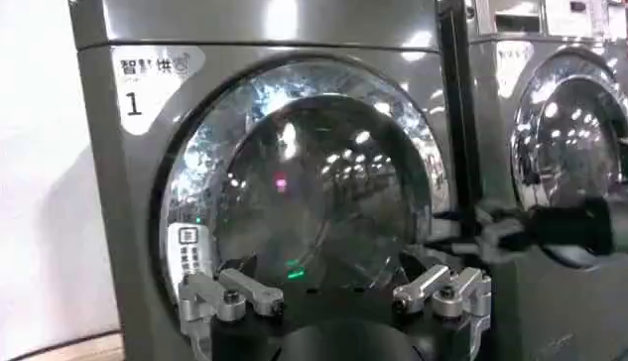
Based on this photo, what's the distance between the spot at pixel <566, 21> and the spot at pixel <3, 246>, in cm?
175.5 cm.

Based on this photo, what's the distance between the spot at pixel <311, 231> and the spot at pixel <308, 250>, in cm?
3.5 cm.

Based on this photo, what's the distance between the spot at pixel <294, 218> and the spot at pixel <35, 306>, in cm?
106.6 cm.

Where along the depth axis is the spot at pixel <566, 21>, counting from the camera, in cm?
81.7 cm.

Please compare the spot at pixel <3, 246> and the spot at pixel <308, 250> and say which is nearer to the camera.
The spot at pixel <308, 250>.

Is the spot at pixel <35, 306> farther from the camera than the spot at pixel <294, 218>, or is it the other way around?
The spot at pixel <35, 306>.

